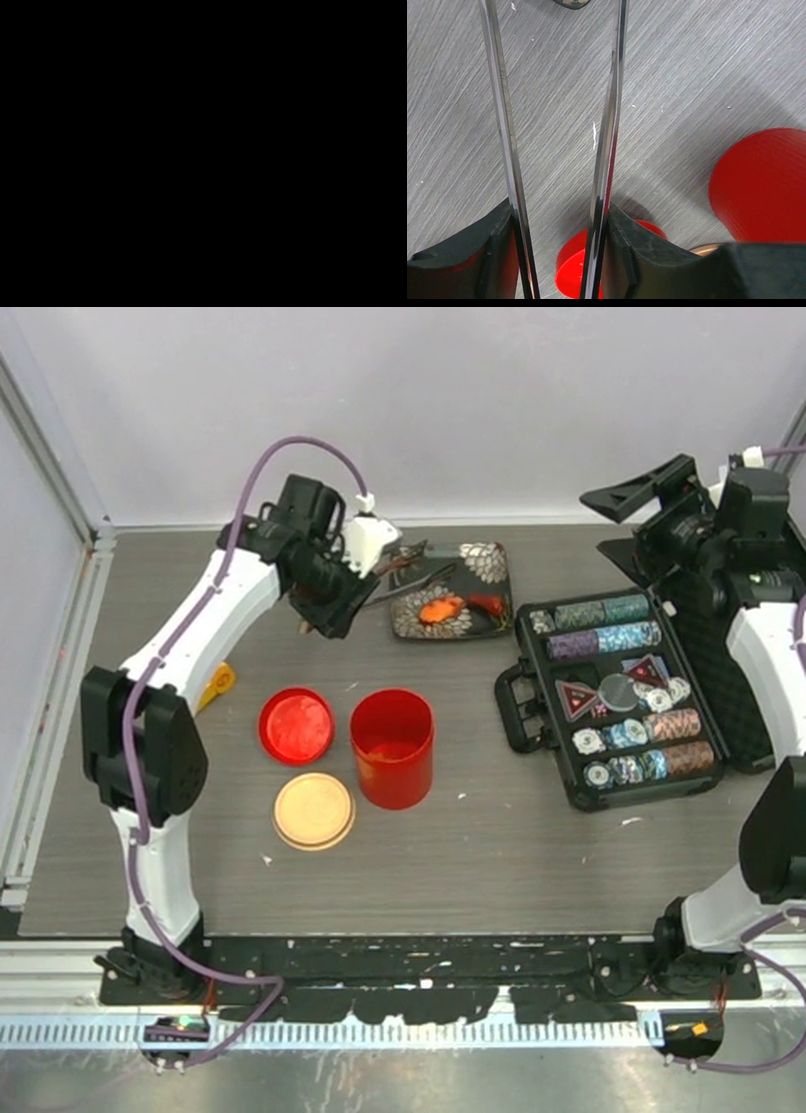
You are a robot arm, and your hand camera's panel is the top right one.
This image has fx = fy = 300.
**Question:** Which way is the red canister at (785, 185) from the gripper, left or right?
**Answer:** Right

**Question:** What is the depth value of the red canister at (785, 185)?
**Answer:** 189 millimeters

